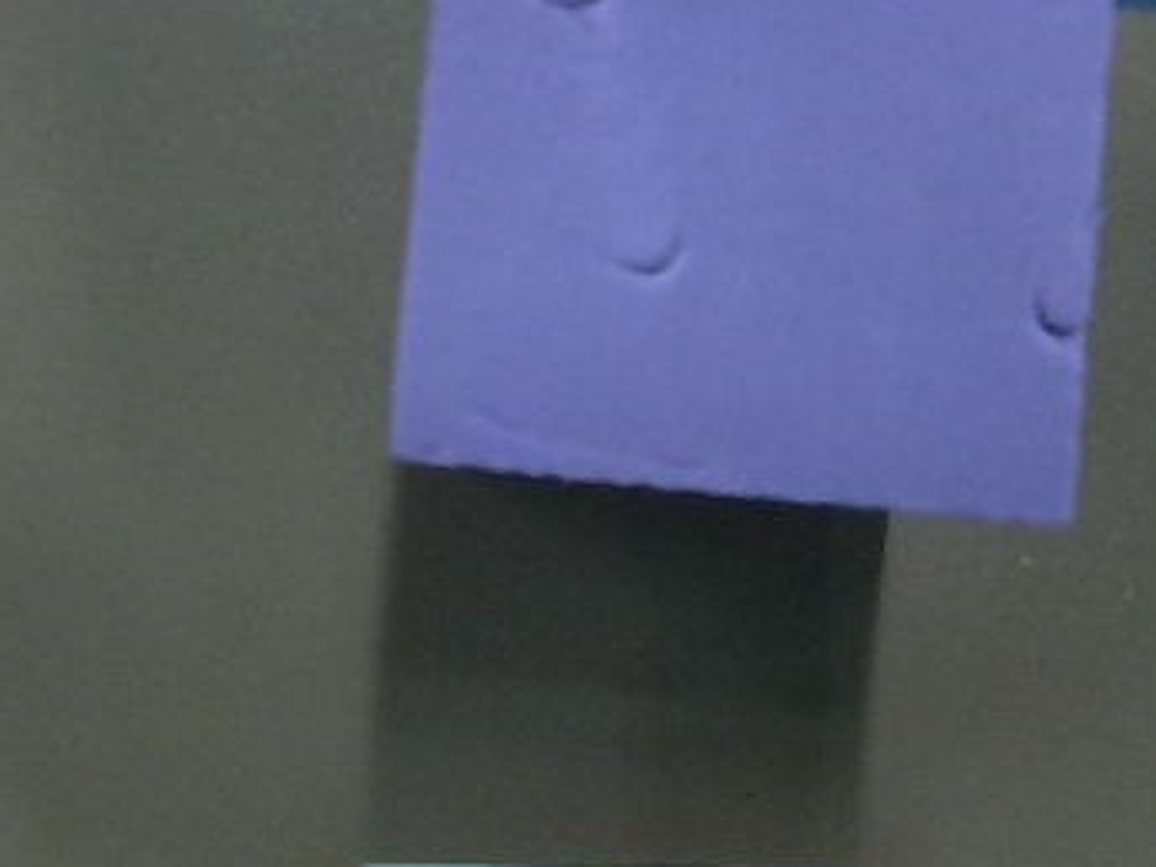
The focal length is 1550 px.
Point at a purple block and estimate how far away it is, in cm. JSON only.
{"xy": [767, 89], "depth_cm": 13.7}
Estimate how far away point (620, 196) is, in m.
0.136
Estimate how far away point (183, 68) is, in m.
0.194
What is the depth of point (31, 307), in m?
0.194
